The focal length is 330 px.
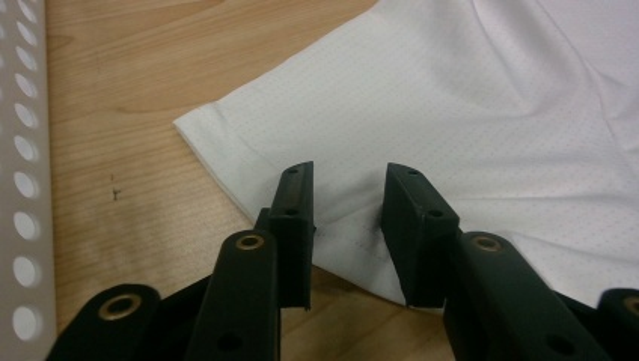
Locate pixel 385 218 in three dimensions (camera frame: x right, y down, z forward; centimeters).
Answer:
(1.9, 1.1, 9.6)

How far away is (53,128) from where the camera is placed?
0.132 metres

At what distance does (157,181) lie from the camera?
0.120m

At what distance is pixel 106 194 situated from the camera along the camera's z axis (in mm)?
119

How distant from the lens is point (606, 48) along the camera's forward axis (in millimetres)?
143

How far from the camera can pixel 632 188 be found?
0.115 m

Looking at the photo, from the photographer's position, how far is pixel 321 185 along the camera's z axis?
4.64 inches

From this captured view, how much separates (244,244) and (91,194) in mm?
84

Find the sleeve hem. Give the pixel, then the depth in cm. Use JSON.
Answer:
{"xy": [249, 142], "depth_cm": 12.6}

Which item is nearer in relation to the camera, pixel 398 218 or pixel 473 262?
pixel 473 262

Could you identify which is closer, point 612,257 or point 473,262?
point 473,262

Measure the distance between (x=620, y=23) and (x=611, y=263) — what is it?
118mm

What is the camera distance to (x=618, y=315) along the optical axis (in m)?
0.053

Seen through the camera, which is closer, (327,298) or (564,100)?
(327,298)

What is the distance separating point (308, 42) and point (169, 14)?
71mm

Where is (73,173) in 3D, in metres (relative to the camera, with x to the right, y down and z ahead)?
(-0.093, -0.003, 0.123)

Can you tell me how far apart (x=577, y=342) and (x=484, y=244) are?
0.081ft

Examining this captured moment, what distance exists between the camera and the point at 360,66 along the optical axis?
0.462 ft
